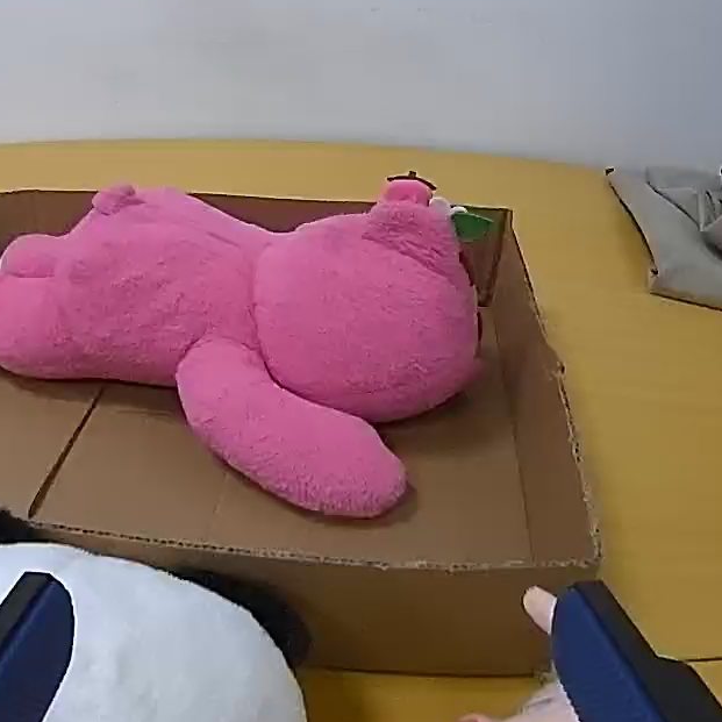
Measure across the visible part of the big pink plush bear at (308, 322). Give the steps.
Physical span: about 24.7 cm
Opposite edges: (75, 227), (463, 386)
Span in pixels = sqrt((463 - 75)^2 + (386 - 227)^2) = 419 px
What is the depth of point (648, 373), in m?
0.496
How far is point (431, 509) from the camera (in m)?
0.373
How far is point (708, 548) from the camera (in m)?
0.352
